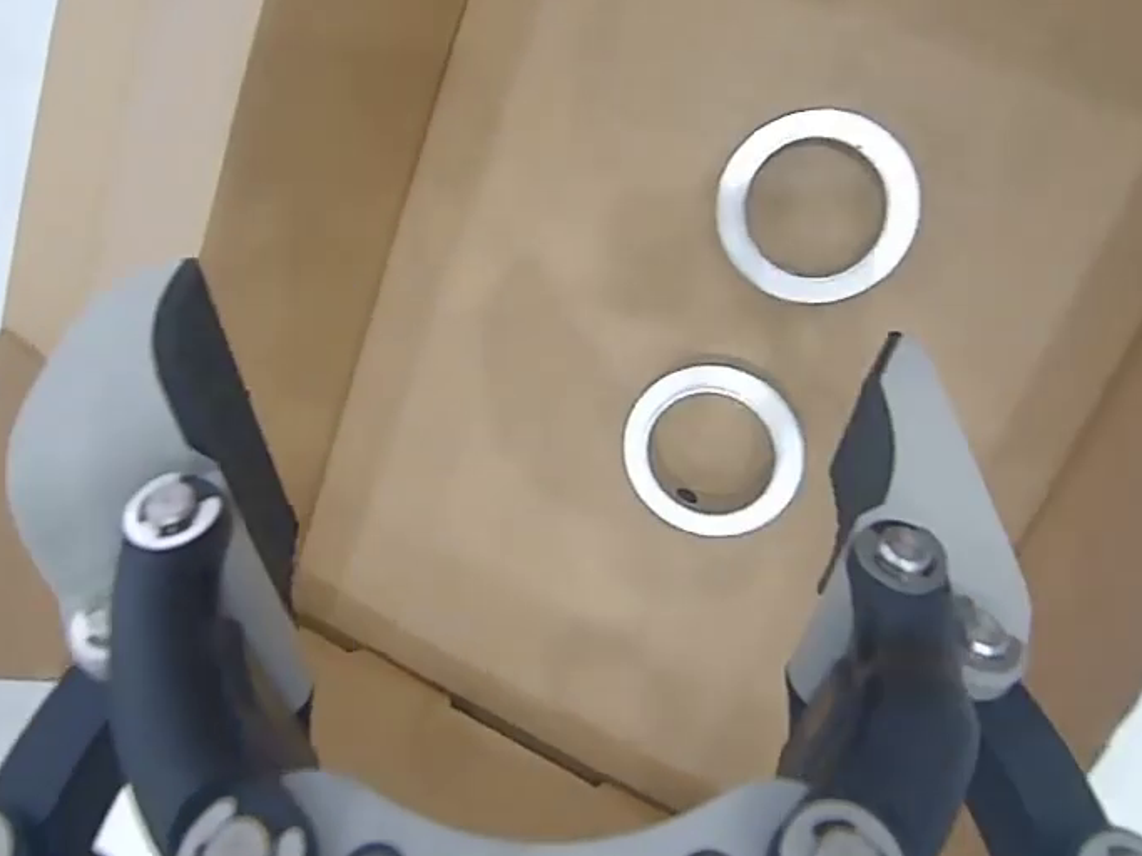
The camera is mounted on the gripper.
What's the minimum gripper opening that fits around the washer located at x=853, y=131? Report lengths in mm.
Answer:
about 49 mm
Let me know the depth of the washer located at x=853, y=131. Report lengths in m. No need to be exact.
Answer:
about 0.20 m
